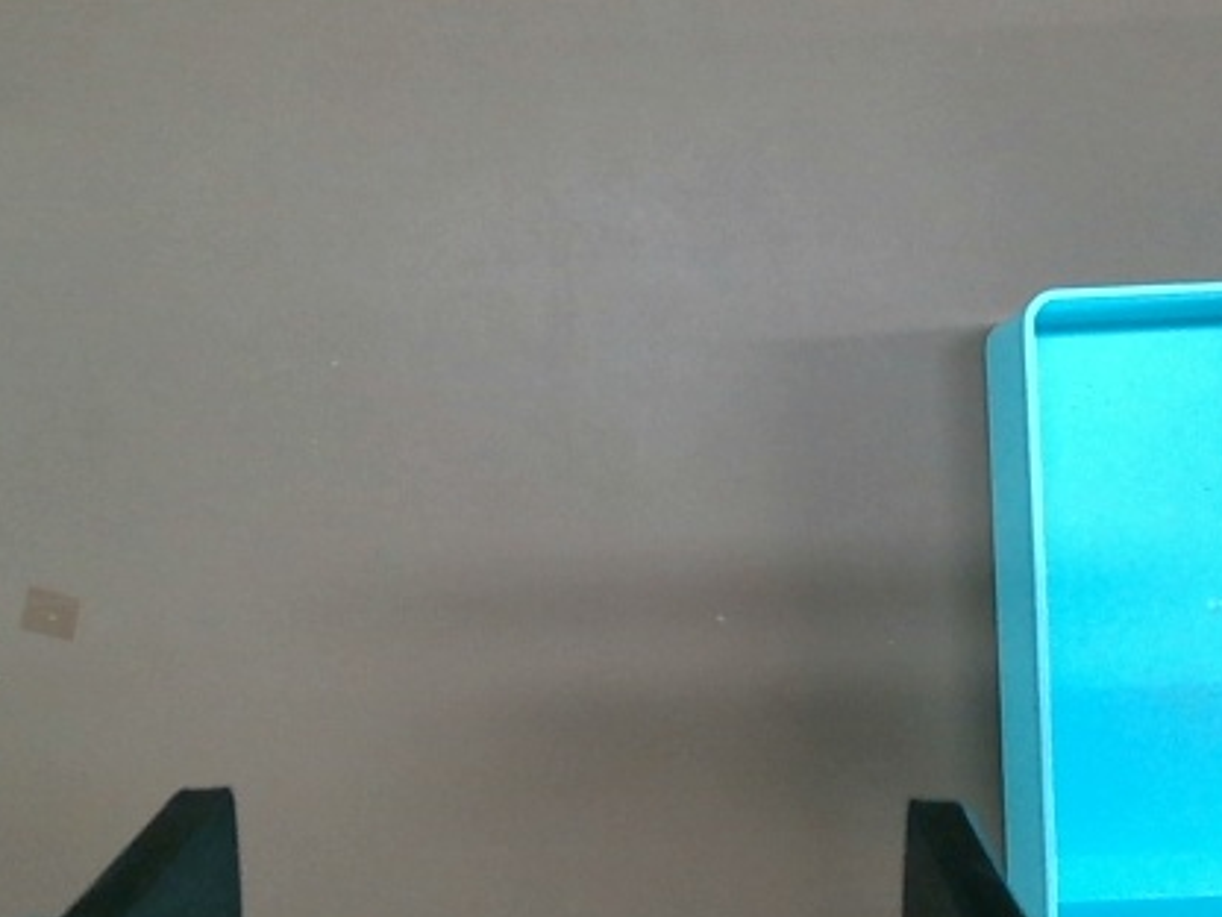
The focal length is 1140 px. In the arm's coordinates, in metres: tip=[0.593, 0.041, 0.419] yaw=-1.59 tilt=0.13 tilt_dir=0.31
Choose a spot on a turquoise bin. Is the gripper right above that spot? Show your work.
Turquoise bin: pixel (1020, 589)
Going straight down, the gripper lands at: (663, 536)
Gap right in the picture ≈ 0.166 m
Gap up in the picture ≈ -0.021 m
Picture right, in the arm's axes = (cos(yaw), sin(yaw)) = (cos(-1.59), sin(-1.59)) = (-0.019, -1.000)
Picture up, in the arm's axes = (-sin(yaw), cos(yaw)) = (1.000, -0.019)
Move = gap right · picture right + gap up · picture up = 0.166 · (-0.019, -1.000) + (-0.021) · (1.000, -0.019) = (-0.024, -0.166) m
New position = tip + move = (0.593, 0.041) + (-0.024, -0.166) = (0.569, -0.125) m
Distance to move = √((-0.024)² + (-0.166)²) = 0.168 m
Lined up (within 0.02 m)? 0.168 ≥ 0.02, so no
